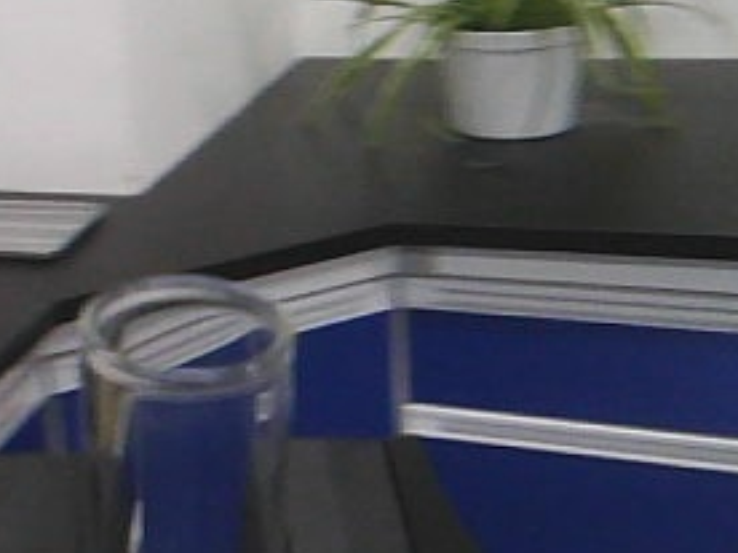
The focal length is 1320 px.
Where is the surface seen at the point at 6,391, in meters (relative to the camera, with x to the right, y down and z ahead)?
(-0.301, 0.098, 1.079)

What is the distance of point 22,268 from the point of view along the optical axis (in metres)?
1.182

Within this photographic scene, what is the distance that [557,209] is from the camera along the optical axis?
4.327ft

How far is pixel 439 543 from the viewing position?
0.099m

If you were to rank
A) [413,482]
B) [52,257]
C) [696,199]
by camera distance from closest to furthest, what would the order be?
1. [413,482]
2. [52,257]
3. [696,199]

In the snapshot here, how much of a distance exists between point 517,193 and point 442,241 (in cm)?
11.7

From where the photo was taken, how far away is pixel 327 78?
5.986 feet

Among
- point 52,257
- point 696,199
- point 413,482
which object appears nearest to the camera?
point 413,482

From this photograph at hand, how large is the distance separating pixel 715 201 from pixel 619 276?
12.1cm

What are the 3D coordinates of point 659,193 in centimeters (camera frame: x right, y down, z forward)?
(27.9, -8.2, 134.9)

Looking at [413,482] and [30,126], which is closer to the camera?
[413,482]

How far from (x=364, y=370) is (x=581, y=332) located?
212mm

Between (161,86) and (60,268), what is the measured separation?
316 millimetres

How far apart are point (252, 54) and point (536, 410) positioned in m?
0.647

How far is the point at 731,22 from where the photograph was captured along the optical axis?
5.885 feet

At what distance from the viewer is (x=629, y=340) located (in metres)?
1.314

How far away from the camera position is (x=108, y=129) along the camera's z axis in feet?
4.434

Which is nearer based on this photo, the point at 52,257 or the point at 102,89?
the point at 52,257

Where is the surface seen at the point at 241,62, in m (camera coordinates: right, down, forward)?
(-0.163, -0.277, 1.701)

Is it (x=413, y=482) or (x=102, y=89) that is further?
(x=102, y=89)

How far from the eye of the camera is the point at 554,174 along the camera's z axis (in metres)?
1.415

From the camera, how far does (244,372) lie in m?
0.111

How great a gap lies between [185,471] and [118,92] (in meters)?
1.263
